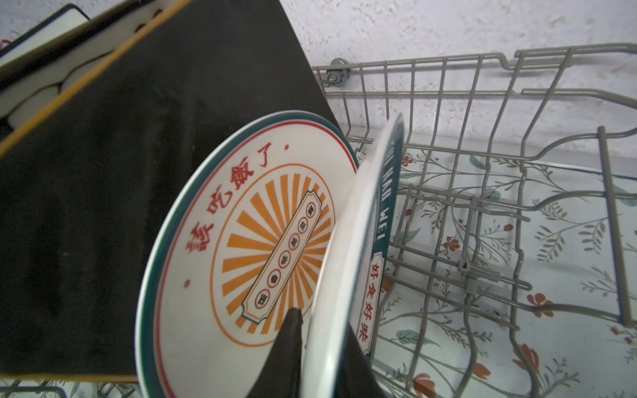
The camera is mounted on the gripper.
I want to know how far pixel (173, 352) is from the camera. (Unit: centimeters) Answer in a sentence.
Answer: The distance between the camera and pixel (173, 352) comes out to 8.8 cm.
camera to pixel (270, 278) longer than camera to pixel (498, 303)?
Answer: No
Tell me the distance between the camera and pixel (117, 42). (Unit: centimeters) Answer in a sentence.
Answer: The distance from the camera to pixel (117, 42) is 12.6 cm.
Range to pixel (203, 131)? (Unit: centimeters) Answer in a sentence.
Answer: The picture puts pixel (203, 131) at a depth of 11.7 cm.
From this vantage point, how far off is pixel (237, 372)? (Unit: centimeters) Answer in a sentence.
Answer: In camera coordinates, pixel (237, 372) has a depth of 12.0 cm.
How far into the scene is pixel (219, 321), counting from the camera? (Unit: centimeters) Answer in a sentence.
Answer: The distance between the camera and pixel (219, 321) comes out to 11.2 cm.
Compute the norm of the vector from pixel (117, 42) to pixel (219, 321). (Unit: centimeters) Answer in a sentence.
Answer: The distance from pixel (117, 42) to pixel (219, 321) is 15.4 cm.
